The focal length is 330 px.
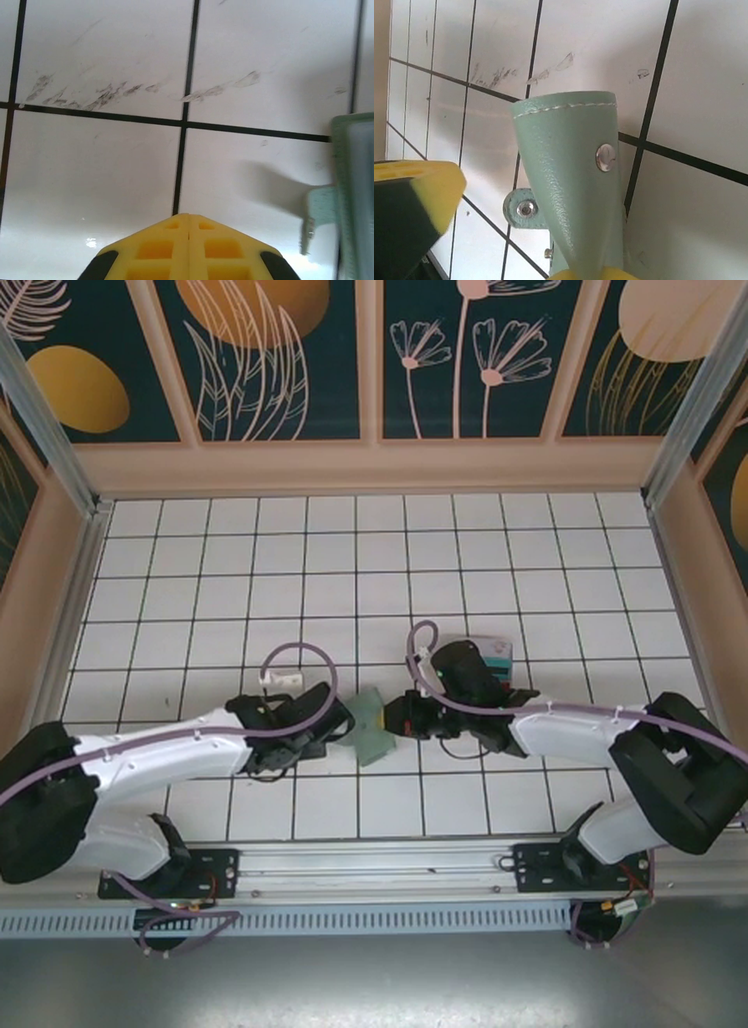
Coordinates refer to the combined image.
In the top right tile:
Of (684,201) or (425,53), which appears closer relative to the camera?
(684,201)

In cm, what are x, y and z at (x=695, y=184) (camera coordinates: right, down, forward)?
(5.3, 1.8, 12.5)

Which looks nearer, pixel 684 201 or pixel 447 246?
pixel 684 201

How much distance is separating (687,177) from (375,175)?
151mm

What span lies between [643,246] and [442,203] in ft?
0.345

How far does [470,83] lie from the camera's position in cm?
29.3

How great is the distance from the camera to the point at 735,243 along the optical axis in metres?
0.111

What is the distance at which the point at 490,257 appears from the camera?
265mm

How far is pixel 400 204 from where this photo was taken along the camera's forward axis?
0.160 metres

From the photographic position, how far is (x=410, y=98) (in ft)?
1.447

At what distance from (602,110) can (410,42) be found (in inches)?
16.87

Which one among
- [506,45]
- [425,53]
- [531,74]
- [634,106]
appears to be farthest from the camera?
[425,53]

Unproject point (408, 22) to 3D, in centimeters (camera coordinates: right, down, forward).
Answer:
(-19.4, -14.9, 44.8)

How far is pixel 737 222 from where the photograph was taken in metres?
0.111

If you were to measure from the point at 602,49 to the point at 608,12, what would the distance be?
1.8 centimetres

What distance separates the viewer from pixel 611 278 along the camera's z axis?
0.080 m

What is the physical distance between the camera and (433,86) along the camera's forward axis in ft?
1.223
